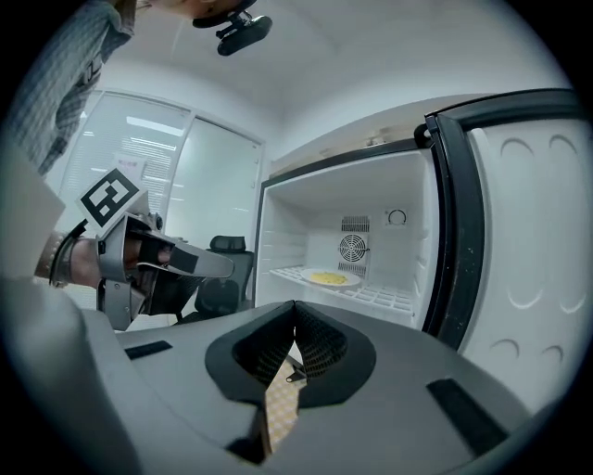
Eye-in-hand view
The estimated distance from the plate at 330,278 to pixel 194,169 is 156.3 cm.
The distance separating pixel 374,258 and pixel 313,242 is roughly 21.9 cm.
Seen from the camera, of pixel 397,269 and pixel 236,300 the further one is pixel 236,300.
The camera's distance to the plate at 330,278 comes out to 32.1 cm.
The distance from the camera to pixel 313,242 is 50.8 cm.
